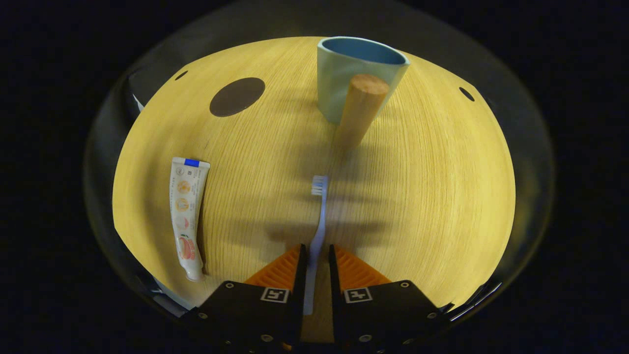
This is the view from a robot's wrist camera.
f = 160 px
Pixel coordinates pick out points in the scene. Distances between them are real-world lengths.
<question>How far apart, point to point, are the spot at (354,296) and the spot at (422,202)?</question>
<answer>0.139 m</answer>
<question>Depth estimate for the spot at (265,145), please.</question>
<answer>0.164 m</answer>
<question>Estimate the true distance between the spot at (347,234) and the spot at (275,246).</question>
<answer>0.072 m</answer>
